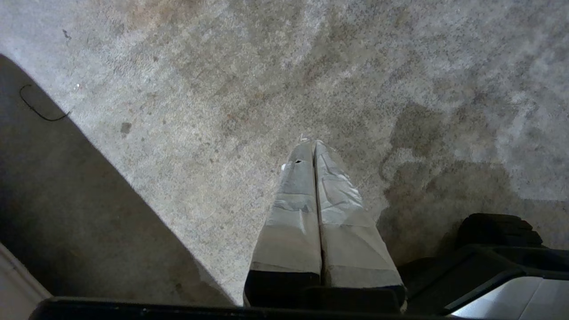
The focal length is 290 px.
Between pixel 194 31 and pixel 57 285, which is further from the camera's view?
pixel 57 285

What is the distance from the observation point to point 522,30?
48.5 cm

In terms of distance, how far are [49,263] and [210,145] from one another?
42.0cm

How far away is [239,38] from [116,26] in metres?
0.22

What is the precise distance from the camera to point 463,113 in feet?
1.67

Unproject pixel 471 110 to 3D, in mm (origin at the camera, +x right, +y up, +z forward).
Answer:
(333, 94, 507)

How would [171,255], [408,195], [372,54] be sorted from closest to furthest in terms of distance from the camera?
[372,54]
[408,195]
[171,255]

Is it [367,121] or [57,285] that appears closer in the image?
[367,121]

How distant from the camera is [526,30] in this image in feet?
1.59

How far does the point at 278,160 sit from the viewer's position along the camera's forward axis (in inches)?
20.98

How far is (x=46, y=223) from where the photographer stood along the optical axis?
57.2 centimetres

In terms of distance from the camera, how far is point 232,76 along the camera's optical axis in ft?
1.69

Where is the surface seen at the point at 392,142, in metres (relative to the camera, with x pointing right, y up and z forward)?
(0.197, 0.039, 0.521)

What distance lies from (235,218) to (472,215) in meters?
0.43

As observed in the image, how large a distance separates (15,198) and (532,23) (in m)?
1.00

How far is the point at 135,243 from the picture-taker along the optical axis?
1.871 feet

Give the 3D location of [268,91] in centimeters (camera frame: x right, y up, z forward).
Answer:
(-2.8, 13.0, 51.6)

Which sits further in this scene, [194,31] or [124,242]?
[124,242]

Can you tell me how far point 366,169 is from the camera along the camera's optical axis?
530 mm

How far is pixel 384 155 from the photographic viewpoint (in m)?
0.53

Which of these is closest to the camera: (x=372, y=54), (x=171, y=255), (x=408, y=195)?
(x=372, y=54)

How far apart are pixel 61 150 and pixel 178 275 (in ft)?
1.08

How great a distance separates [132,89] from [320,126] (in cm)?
35.1
